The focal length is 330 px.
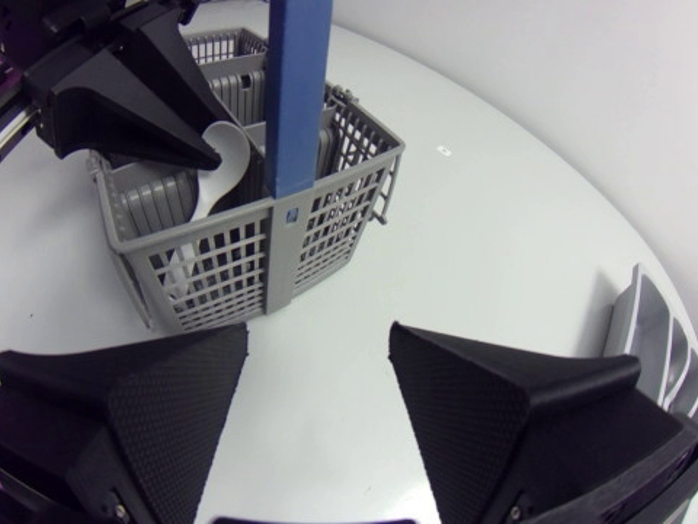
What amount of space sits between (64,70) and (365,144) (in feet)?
0.549

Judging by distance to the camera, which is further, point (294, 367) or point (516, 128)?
point (516, 128)

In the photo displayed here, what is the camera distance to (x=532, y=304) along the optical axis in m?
0.286

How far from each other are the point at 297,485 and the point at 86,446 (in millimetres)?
174

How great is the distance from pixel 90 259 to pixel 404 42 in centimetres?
68.5

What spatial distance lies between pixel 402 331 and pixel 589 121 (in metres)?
0.604

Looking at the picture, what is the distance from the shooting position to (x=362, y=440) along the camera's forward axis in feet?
0.625

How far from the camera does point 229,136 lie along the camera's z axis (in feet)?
0.456

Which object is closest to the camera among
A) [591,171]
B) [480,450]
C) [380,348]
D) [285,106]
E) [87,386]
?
[87,386]

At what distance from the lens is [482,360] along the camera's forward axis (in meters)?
0.066

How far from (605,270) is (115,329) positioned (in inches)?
21.32

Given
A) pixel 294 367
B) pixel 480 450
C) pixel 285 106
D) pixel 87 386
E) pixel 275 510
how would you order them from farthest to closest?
pixel 294 367 → pixel 275 510 → pixel 285 106 → pixel 480 450 → pixel 87 386

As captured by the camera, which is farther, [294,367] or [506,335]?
[506,335]

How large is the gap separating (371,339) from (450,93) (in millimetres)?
482

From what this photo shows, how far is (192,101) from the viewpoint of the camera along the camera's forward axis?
0.127m

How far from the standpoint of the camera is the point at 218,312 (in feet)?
0.597

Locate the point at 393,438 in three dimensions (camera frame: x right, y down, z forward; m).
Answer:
(0.031, 0.116, 0.195)

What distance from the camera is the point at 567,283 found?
317mm

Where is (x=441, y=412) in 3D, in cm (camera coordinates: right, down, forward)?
(2.5, 3.9, 7.8)

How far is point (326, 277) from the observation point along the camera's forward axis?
0.245 meters

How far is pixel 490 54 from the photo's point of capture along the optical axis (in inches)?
19.49

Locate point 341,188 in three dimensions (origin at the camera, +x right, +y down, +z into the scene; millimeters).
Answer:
(-4, -36, 158)

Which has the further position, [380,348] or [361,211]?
[380,348]
